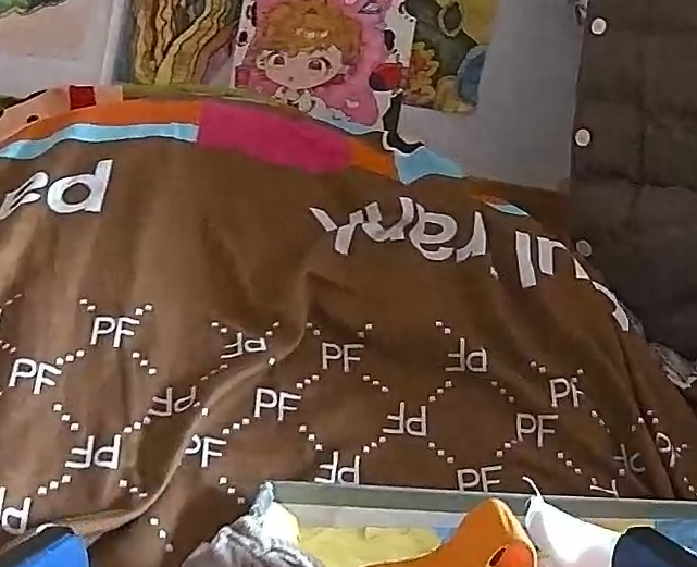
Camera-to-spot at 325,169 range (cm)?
76.9

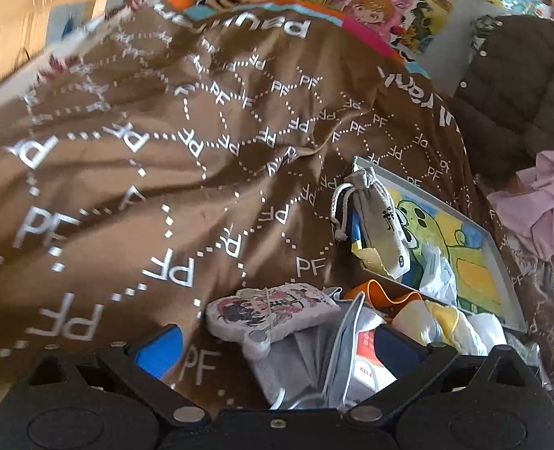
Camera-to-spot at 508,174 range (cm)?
67.3

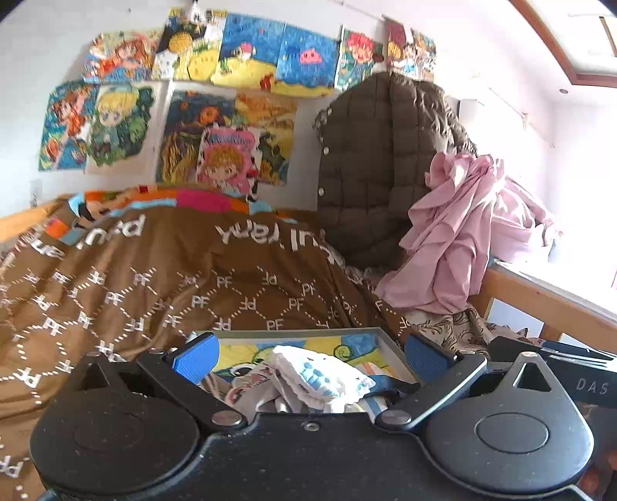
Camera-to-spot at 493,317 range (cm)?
54.6

